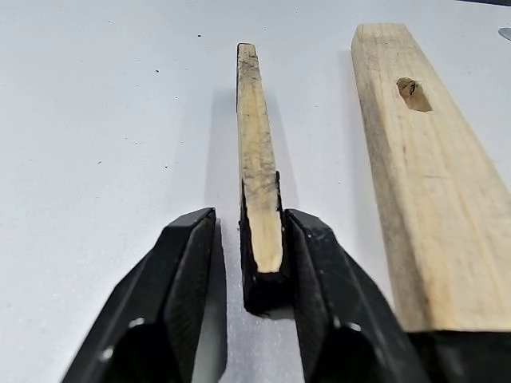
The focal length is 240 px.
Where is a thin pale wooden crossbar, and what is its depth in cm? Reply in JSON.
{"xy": [257, 152], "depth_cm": 9.5}
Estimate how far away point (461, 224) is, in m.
0.082
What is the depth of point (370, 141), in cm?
13.1
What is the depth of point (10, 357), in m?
0.079
